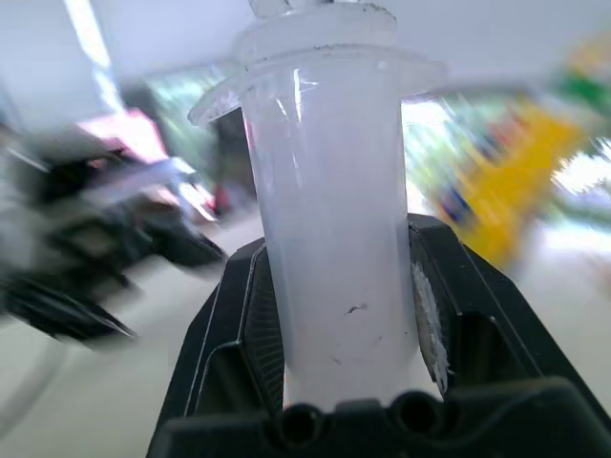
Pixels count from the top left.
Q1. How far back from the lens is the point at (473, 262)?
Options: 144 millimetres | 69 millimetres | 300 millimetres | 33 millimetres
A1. 69 millimetres

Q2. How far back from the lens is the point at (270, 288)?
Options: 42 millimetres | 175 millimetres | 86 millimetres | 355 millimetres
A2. 86 millimetres

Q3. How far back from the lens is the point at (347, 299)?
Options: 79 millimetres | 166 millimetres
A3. 79 millimetres

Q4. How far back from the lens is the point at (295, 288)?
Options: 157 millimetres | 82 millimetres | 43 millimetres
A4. 82 millimetres

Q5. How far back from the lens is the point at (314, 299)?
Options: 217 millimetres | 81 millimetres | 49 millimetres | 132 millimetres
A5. 81 millimetres

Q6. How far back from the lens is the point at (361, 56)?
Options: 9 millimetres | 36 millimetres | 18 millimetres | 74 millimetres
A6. 74 millimetres

